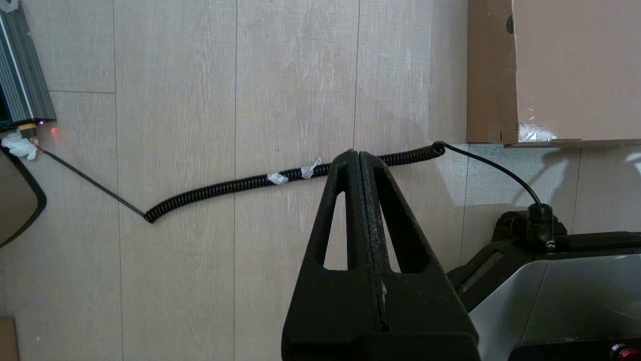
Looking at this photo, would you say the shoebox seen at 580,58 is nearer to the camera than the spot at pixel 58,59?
Yes.
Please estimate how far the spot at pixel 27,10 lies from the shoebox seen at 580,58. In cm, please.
85.4 cm.
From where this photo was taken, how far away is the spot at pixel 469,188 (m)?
0.644 m.
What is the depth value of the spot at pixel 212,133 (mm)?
631 mm.
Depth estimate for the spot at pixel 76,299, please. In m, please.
0.666 m.
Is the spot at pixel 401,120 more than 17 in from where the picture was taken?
Yes.
